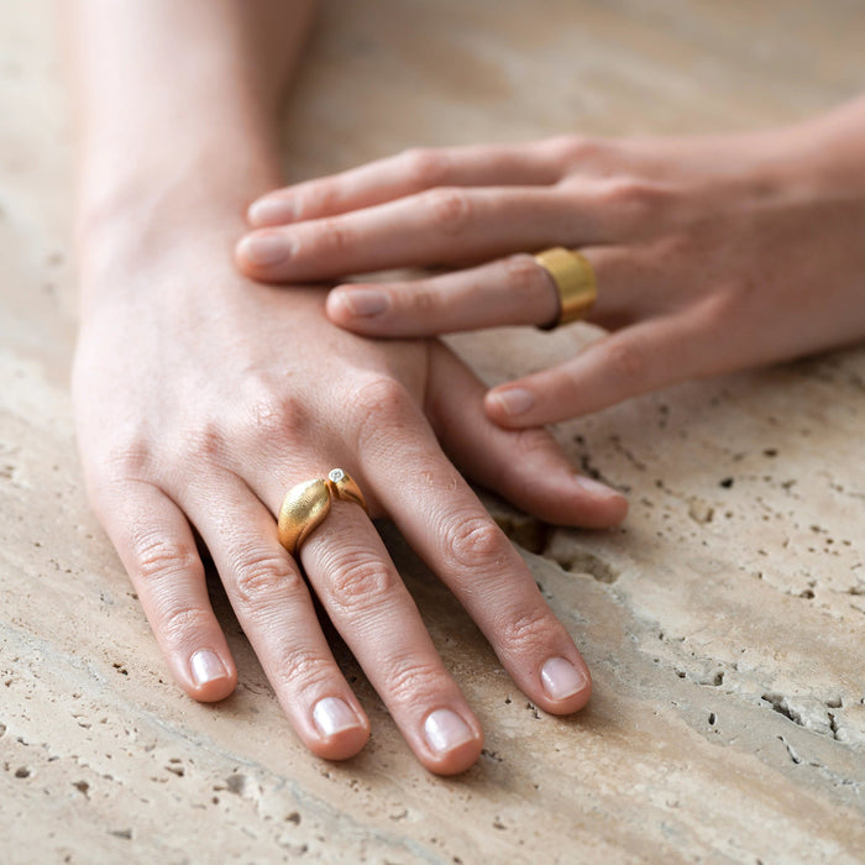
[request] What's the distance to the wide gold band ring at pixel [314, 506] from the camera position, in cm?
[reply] Approximately 33.9 cm.
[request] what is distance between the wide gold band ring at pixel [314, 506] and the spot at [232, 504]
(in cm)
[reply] Approximately 2.2 cm.
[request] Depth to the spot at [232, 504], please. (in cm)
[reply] Approximately 34.7 cm.
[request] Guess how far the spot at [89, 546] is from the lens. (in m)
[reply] Approximately 0.364 m.
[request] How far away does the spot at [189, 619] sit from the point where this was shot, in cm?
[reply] Approximately 33.1 cm.
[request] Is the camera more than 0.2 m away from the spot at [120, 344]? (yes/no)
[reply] Yes.
